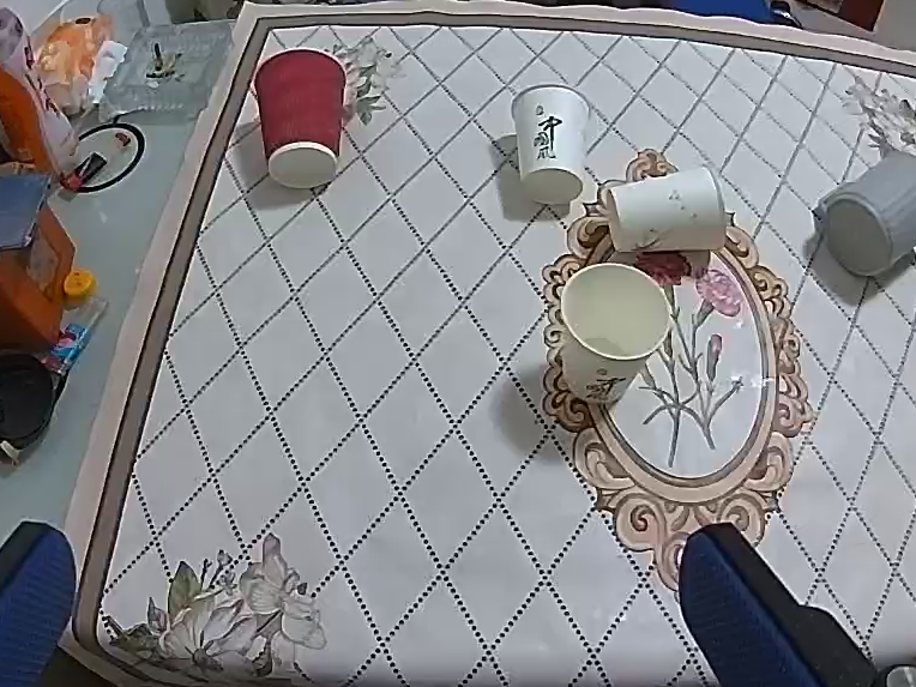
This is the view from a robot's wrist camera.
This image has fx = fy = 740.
**Question:** Suppose the grey cup at pixel 879,215 gets towed away from the red cup at pixel 299,116. Which side of the grey cup at pixel 879,215 is at the front, left or right?
A) left
B) right
**Answer:** B) right

**Question:** If the red cup at pixel 299,116 tows the cream cup at pixel 610,327 behind it, which way is the pair heading in the image, left or right?
A) right
B) left
**Answer:** B) left

**Question:** When adding a border on one side to centre the white floral cup at pixel 668,208, which side gets the border, right or left?
A) right
B) left
**Answer:** A) right

**Question:** Which edge of the photo, left or right, is the cream cup at pixel 610,327 farther from?
A) left
B) right
**Answer:** A) left

**Question:** Suppose the grey cup at pixel 879,215 stays put and the white floral cup at pixel 668,208 gets nudged away from it. Seen from the camera, does the white floral cup at pixel 668,208 slide left or right?
A) right
B) left
**Answer:** B) left

